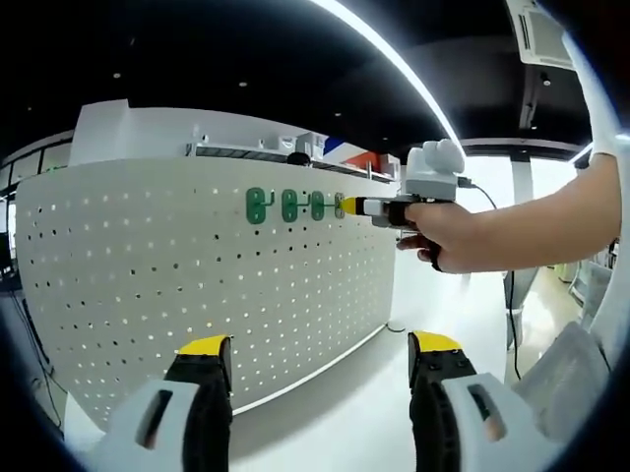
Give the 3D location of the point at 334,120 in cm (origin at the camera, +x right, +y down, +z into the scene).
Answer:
(27.8, -204.7, 313.2)

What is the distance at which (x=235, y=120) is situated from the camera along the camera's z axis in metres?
2.407

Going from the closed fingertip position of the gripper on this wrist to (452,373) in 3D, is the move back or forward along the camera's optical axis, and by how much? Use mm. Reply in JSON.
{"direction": "back", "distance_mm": 67}

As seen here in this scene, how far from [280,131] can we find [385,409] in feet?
11.191

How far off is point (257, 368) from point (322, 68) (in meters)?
2.785

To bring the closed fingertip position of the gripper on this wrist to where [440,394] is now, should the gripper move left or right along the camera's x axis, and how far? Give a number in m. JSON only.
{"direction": "right", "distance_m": 0.045}

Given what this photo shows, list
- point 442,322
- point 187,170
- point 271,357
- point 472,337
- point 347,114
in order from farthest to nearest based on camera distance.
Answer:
point 347,114
point 442,322
point 472,337
point 271,357
point 187,170

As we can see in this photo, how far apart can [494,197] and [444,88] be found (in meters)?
3.482

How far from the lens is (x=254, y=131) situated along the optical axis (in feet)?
8.625

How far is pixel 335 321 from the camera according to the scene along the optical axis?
37.0cm

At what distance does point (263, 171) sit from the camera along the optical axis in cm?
24.3

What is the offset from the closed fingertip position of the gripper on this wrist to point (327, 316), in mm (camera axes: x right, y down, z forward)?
(19, 84, 229)

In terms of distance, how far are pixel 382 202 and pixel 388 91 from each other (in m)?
3.159

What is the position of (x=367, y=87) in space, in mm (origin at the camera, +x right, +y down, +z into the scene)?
(697, -2147, 2276)

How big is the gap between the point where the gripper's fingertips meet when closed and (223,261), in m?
0.145

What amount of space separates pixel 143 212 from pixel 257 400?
12.72 inches

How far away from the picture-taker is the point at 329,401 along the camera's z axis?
0.904ft

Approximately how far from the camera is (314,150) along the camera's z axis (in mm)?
2867

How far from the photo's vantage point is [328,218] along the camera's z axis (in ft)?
1.081

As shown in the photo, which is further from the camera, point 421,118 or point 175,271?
point 421,118

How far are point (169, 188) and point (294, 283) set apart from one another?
0.684 feet

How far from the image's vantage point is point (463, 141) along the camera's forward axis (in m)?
3.623

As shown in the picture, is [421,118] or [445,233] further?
[421,118]

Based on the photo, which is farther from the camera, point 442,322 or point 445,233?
point 442,322

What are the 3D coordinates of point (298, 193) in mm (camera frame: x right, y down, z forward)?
(-27, -66, 285)

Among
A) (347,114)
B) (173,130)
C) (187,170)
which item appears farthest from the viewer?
(347,114)

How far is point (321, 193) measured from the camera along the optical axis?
0.315 meters
